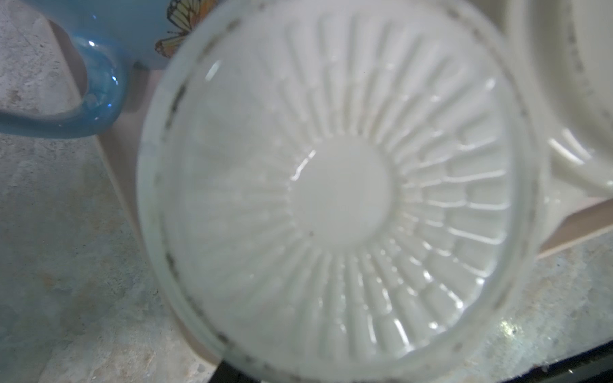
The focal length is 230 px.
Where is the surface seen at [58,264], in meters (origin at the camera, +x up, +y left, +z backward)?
(-0.042, 0.152, -0.135)

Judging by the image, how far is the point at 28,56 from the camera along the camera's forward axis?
5.02 inches

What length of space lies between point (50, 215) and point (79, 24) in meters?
0.107

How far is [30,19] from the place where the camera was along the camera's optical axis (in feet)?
0.414

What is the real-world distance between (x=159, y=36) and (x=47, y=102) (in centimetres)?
8.6

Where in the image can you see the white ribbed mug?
(332,188)

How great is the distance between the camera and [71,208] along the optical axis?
133 millimetres

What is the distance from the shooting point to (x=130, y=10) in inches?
3.55

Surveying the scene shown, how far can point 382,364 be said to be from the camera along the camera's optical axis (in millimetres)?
47

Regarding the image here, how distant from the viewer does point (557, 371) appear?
0.473 feet

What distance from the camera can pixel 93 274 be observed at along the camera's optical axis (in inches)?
5.34

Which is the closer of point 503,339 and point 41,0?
point 41,0

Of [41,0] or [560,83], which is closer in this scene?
[560,83]

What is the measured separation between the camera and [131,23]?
0.096 metres

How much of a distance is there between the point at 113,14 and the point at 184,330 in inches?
5.74

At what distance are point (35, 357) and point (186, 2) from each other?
0.215 metres

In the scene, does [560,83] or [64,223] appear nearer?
[560,83]

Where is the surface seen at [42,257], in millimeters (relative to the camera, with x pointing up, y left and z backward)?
(-38, 161, -135)
